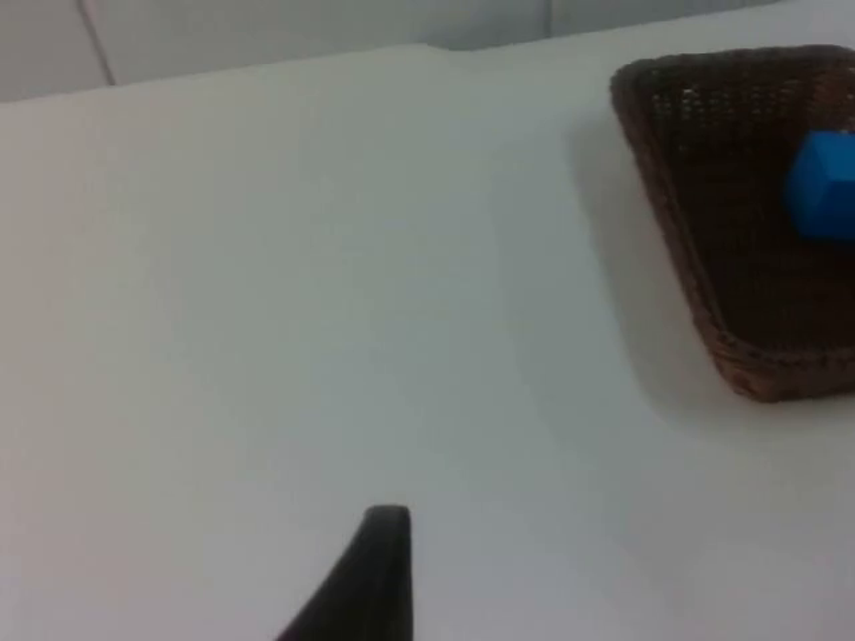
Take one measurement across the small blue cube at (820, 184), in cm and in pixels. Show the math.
Real span ≈ 6.8 cm
Edges: (820, 131), (820, 237)
Span in pixels = 237 - 131 = 106 px
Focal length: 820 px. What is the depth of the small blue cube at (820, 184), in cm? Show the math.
Depth = focal length * real span / span in pixels = 820 * 6.8 / 106 = 52.6 cm
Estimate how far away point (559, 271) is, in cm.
55.7
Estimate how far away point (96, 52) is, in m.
0.683
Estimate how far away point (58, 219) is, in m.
0.597
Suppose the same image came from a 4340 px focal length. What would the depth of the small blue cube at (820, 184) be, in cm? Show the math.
Depth = focal length * real span / span in pixels = 4340 * 6.8 / 106 = 278.4 cm
